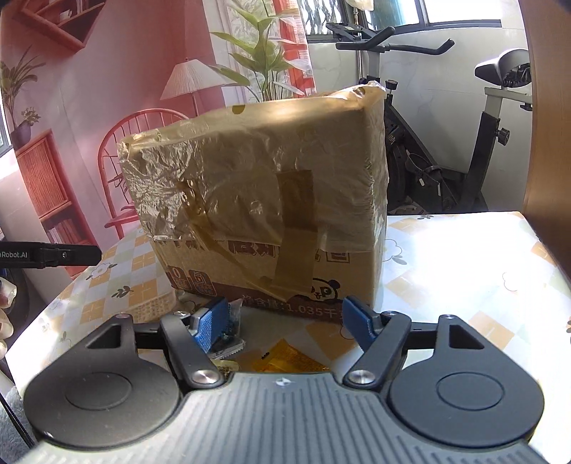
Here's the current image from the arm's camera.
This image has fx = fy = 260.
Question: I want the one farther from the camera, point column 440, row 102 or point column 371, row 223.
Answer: It's point column 440, row 102.

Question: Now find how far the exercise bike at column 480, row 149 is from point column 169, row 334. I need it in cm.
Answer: Best guess: 94.5 cm.

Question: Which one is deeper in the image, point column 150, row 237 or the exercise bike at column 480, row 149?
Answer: I'd go with the exercise bike at column 480, row 149.

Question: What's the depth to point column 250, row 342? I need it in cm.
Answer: Somewhere near 27.7 cm.

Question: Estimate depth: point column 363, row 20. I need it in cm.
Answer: Close to 120.5 cm.

